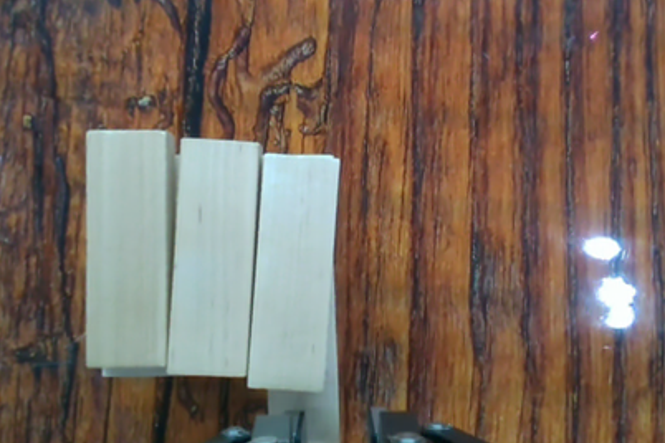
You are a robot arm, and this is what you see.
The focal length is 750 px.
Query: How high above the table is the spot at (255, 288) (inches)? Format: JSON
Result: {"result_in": 3.5}
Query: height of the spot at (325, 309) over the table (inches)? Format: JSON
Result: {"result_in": 3.5}
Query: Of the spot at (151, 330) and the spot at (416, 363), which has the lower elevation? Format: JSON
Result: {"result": "spot at (416, 363)"}
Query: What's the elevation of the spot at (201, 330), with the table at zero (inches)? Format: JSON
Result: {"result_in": 3.5}
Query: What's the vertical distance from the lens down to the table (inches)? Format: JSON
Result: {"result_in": 12.8}
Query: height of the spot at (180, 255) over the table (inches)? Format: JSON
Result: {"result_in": 3.5}
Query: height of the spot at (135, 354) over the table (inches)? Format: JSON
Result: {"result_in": 3.5}
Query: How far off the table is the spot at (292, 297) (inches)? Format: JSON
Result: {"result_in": 3.5}
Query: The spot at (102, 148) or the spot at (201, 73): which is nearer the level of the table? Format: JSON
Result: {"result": "spot at (201, 73)"}
